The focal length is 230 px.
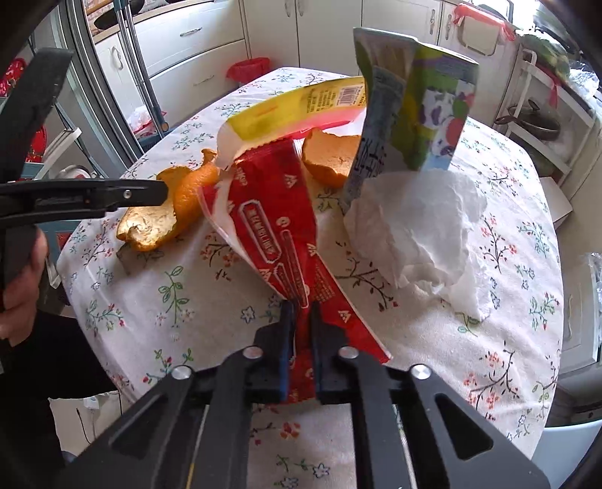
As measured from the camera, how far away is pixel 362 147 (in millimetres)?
111

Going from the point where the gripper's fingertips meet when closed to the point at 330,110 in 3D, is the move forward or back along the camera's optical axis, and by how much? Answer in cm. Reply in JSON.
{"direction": "forward", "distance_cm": 1.9}

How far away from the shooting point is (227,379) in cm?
6.3

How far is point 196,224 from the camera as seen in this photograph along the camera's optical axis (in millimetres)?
166

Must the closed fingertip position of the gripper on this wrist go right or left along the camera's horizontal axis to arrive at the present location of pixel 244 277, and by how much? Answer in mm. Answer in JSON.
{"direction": "left", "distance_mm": 37}

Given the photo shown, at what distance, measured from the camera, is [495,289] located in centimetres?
12.4

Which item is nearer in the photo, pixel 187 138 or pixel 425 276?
pixel 425 276

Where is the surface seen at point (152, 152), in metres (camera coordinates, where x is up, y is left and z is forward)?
(0.127, 0.189, 0.230)

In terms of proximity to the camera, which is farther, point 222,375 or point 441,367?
point 441,367

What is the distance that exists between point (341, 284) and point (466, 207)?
8.6cm

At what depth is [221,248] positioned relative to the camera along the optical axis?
15.4 centimetres

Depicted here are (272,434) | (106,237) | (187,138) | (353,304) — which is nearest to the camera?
(272,434)

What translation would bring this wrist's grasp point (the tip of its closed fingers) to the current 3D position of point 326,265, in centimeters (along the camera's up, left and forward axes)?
(2.8, -1.5, 1.5)

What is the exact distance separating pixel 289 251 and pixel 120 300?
13.8 cm

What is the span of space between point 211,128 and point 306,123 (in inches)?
6.01

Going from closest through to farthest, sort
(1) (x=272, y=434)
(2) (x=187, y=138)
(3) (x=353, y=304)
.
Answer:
(1) (x=272, y=434), (3) (x=353, y=304), (2) (x=187, y=138)

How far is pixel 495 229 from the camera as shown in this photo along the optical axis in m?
0.150

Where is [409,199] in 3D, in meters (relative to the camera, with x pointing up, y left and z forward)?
(0.024, -0.051, 0.098)

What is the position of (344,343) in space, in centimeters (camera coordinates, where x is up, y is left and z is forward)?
(-3.6, -1.7, 8.6)

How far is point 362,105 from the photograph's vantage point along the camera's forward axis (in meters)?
0.152

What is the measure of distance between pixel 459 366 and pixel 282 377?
0.109m

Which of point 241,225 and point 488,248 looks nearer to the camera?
point 241,225

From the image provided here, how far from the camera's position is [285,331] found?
0.092 metres

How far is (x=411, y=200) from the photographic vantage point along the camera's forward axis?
9.8 centimetres

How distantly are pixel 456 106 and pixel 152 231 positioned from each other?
0.653 feet

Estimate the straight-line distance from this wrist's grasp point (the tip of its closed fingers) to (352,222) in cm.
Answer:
6.2
